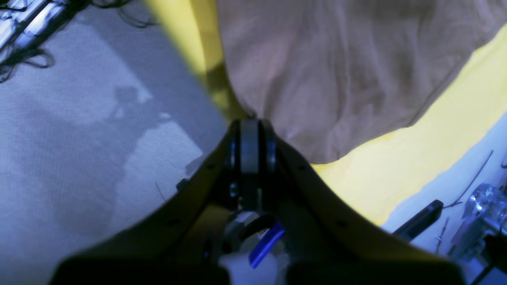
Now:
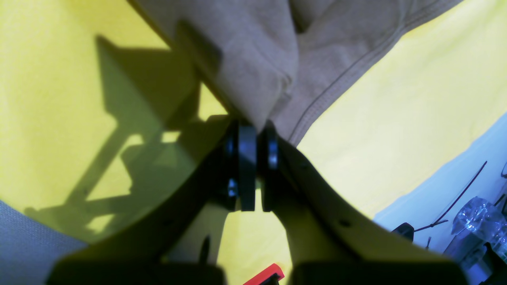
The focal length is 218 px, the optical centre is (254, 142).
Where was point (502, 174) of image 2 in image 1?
[502, 165]
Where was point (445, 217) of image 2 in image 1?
[461, 199]
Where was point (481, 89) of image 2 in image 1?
[500, 90]
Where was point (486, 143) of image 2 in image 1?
[496, 133]
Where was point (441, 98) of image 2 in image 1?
[477, 95]
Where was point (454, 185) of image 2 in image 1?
[471, 168]
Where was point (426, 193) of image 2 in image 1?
[453, 172]
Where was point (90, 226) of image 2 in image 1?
hidden
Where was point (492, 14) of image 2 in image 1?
out of view
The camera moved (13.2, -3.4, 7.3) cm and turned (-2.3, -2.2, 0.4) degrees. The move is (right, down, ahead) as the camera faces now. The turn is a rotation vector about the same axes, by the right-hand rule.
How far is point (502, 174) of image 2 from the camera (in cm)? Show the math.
In image 1: (502, 165)
Lens distortion: too large to triangulate
Estimated depth ≈ 41.9 cm
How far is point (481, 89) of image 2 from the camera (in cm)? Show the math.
In image 1: (500, 90)
Lens distortion: too large to triangulate
Estimated depth ≈ 20.0 cm
